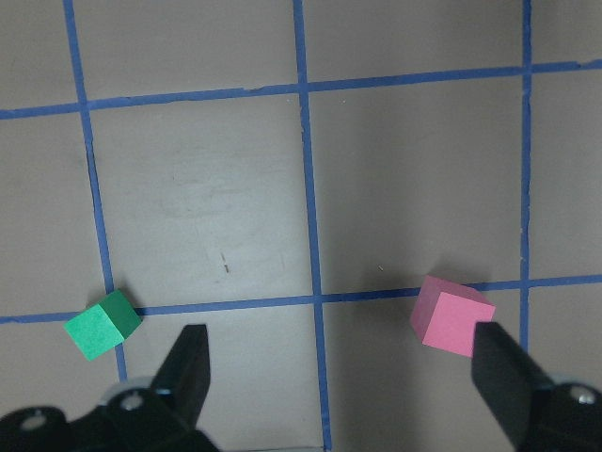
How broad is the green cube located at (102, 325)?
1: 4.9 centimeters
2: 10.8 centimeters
1
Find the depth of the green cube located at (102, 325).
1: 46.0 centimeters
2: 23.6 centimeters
1
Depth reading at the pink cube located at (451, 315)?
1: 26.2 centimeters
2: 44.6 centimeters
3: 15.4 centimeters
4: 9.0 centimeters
2
